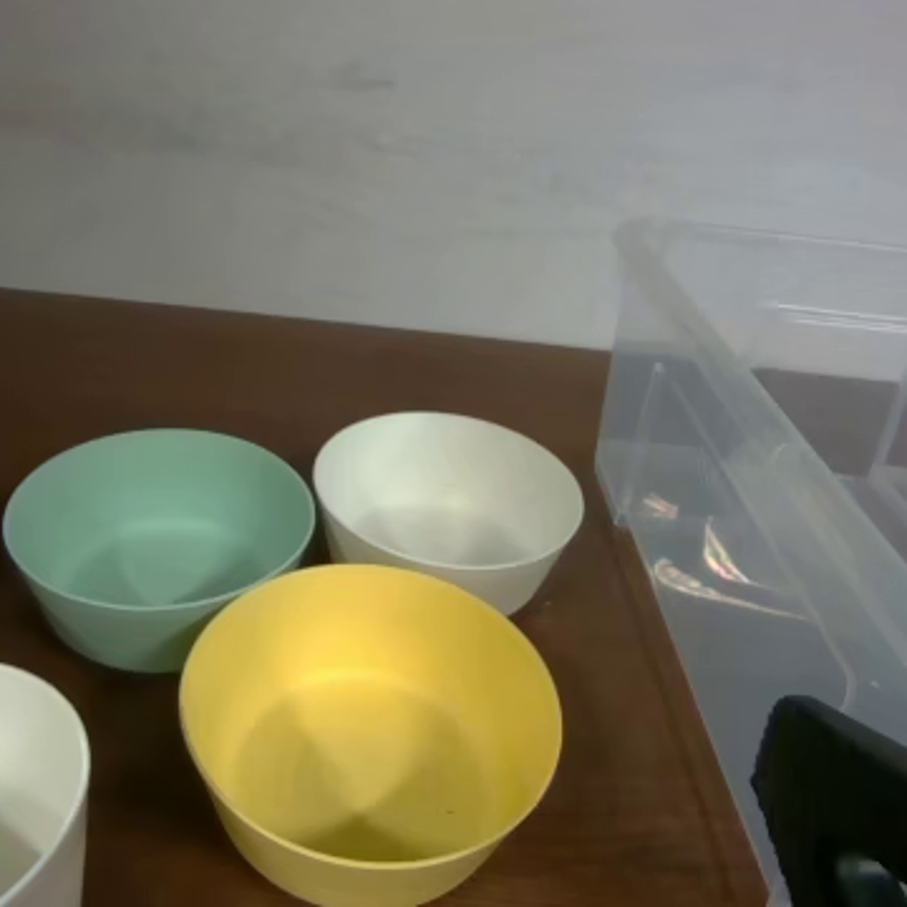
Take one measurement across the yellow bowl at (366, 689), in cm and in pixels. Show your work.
True span ≈ 11.4 cm
Edge pixels: (239, 848), (485, 602)
Span in pixels = √((485 - 239)² + (848 - 602)²) = 348 px
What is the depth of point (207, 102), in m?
0.544
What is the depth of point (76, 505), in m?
0.351
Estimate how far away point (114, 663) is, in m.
0.306
